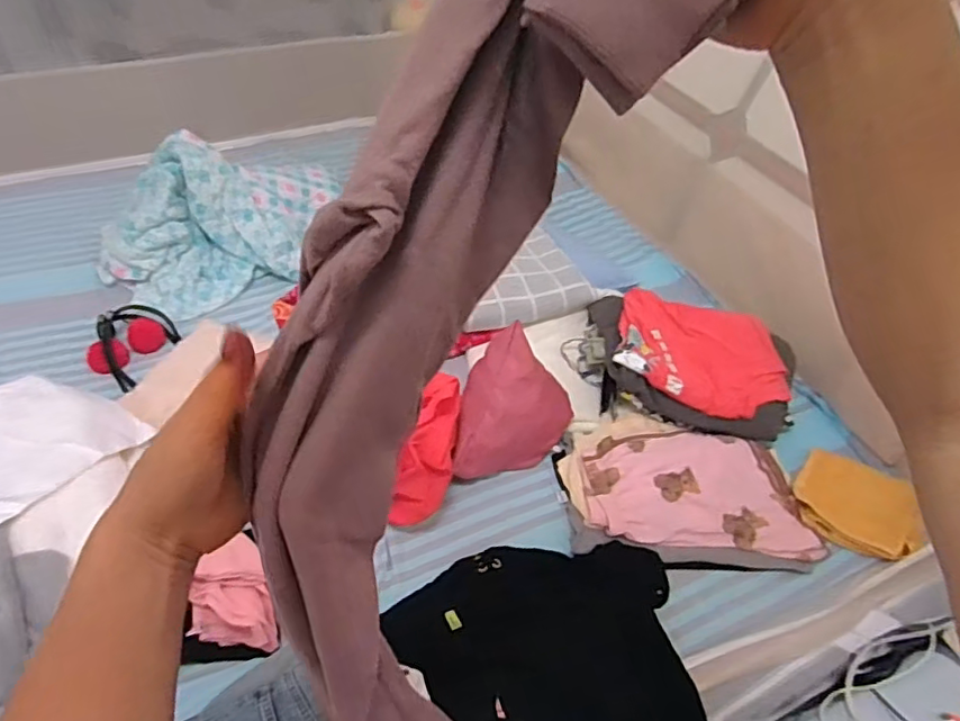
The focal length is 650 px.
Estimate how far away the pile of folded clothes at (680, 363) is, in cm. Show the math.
Endpoints: (589, 323), (792, 374)
Real span ≈ 40.0 cm
Span in pixels = √((792 - 589)² + (374 - 323)²) = 209 px
Distance = focal length · real span / span in pixels = 650 · 40.0 / 209 = 124.4 cm
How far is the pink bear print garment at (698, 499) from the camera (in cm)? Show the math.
Endpoints: (573, 507), (815, 533)
Real span ≈ 42.0 cm
Span in pixels = √((815 - 573)² + (533 - 507)²) = 243 px
Distance = focal length · real span / span in pixels = 650 · 42.0 / 243 = 112.3 cm
